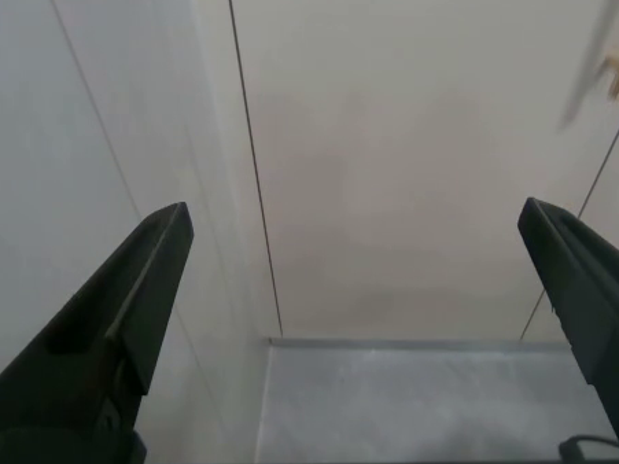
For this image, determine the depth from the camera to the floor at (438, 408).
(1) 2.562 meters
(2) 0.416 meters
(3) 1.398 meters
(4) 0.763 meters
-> 4
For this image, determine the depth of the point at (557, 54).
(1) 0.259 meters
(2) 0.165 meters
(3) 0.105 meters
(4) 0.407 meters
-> 4
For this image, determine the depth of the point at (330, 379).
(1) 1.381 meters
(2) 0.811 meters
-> 2
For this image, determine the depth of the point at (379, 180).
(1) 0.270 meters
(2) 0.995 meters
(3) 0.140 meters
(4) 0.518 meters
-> 4
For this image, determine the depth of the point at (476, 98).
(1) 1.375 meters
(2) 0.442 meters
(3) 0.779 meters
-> 2
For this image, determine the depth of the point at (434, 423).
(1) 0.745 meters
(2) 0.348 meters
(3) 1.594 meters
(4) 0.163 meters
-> 1
